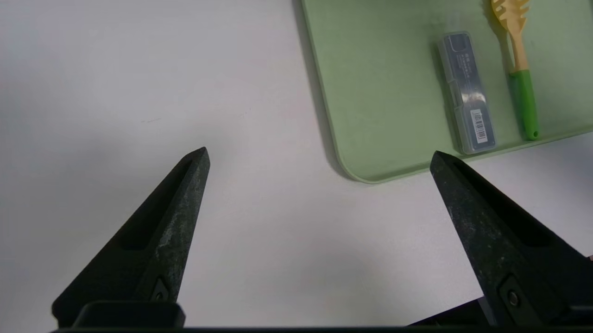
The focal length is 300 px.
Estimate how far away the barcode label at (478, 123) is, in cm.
30.0
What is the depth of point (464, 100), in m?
0.296
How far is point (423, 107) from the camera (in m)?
0.302
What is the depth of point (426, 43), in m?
0.308
